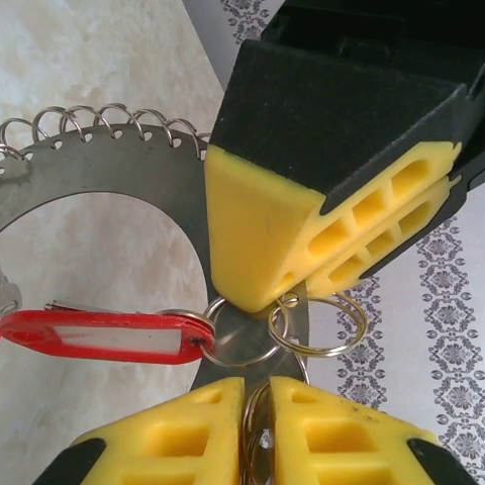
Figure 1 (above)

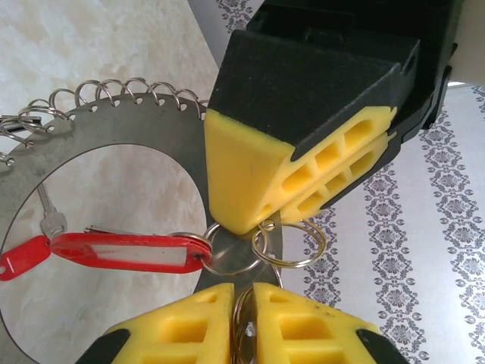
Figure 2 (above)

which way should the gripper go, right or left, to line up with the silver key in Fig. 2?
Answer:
left
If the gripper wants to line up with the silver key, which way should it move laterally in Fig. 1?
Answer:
left
